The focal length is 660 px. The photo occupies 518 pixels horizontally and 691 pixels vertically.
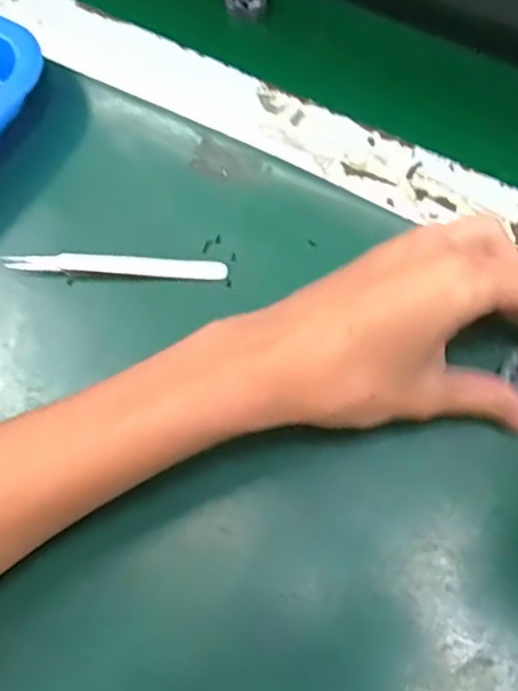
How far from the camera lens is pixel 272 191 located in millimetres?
362

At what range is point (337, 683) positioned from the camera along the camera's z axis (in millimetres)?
282

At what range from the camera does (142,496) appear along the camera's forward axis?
1.056ft

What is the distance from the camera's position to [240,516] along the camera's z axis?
309 millimetres

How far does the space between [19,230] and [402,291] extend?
0.236 m

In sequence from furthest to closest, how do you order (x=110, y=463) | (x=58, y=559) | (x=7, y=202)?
(x=7, y=202), (x=58, y=559), (x=110, y=463)

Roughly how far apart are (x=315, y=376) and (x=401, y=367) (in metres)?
0.034

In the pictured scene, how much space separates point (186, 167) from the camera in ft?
1.228

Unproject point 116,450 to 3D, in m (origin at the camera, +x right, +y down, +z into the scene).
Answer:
(-0.051, 0.039, 0.256)

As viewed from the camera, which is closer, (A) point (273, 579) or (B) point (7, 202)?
(A) point (273, 579)

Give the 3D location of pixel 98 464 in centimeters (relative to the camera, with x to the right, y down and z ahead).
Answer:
(-5.7, 4.4, 25.7)

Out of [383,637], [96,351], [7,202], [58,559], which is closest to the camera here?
[383,637]

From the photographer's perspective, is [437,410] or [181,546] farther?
[181,546]

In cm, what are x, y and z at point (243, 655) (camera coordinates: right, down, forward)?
(-0.5, 13.1, 28.7)

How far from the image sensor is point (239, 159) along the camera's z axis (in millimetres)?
372

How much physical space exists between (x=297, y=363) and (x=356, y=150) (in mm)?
174

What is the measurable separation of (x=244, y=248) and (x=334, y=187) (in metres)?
0.060

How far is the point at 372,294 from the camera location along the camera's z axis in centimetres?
25.3

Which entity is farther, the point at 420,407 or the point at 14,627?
the point at 14,627

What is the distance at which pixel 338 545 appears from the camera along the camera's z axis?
0.300 meters

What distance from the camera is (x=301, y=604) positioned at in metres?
0.293

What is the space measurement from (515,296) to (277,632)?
0.574 ft

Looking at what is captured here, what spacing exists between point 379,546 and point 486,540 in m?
0.050
